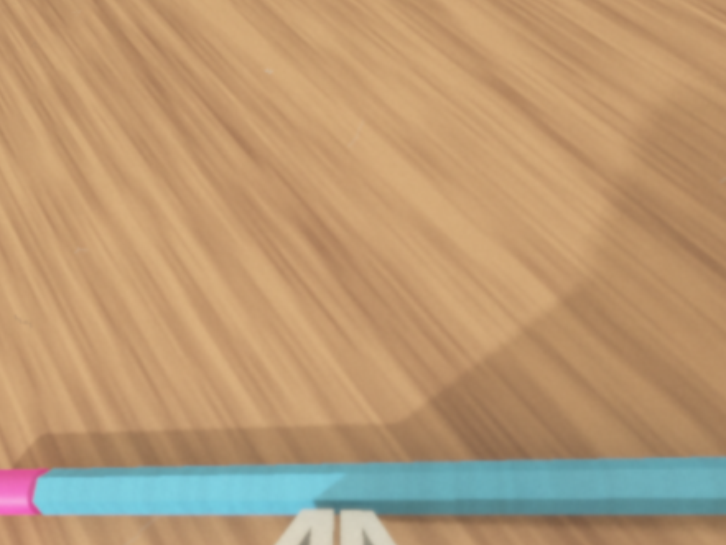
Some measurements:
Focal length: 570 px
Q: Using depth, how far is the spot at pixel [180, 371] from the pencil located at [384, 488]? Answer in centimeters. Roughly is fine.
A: 4 cm.
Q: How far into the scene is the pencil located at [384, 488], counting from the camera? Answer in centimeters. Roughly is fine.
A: 8 cm.
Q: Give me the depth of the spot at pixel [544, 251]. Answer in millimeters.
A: 98 mm.
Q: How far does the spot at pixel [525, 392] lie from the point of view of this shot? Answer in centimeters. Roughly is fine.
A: 9 cm.
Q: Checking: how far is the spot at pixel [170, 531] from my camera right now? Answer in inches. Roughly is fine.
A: 3 in.
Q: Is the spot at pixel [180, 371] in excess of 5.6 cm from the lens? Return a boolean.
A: True
